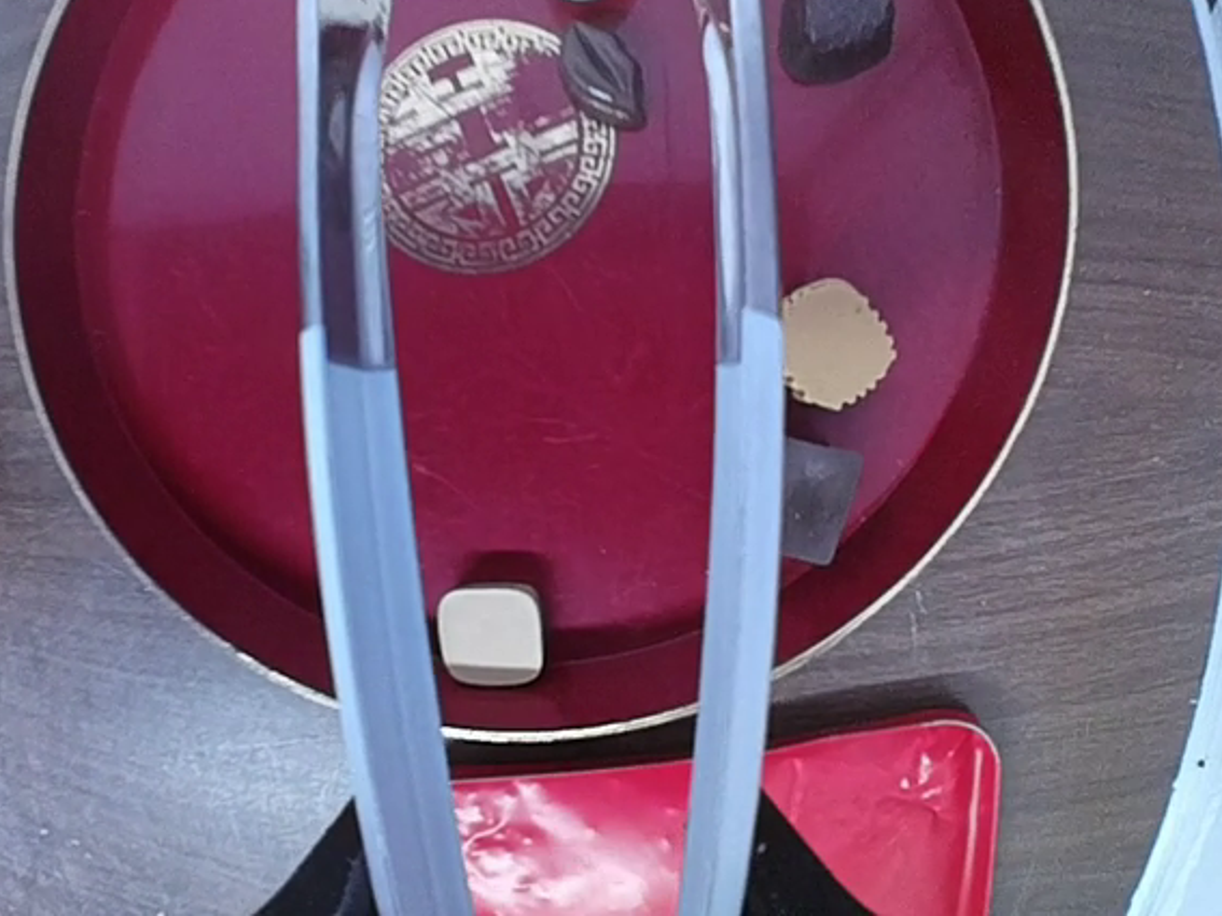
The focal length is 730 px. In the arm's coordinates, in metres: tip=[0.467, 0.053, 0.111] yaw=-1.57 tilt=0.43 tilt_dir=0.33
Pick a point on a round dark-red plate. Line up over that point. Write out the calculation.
Round dark-red plate: pixel (552, 242)
Where the gripper would land: (609, 599)
Offset right in the picture ≈ -0.013 m
Offset up in the picture ≈ 0.093 m
Picture right, in the arm's axes = (cos(yaw), sin(yaw)) = (cos(-1.57), sin(-1.57)) = (0.001, -1.000)
Picture up, in the arm's axes = (-sin(yaw), cos(yaw)) = (1.000, 0.001)
Move = offset right × picture right + offset up × picture up = -0.013 × (0.001, -1.000) + 0.093 × (1.000, 0.001) = (0.093, 0.013) m
Goal = tip + move = (0.467, 0.053) + (0.093, 0.013) = (0.560, 0.066) m
Distance to move = √(0.093² + 0.013²) = 0.094 m
Lined up before the move (within 0.02 m)? 0.094 ≥ 0.02, so no
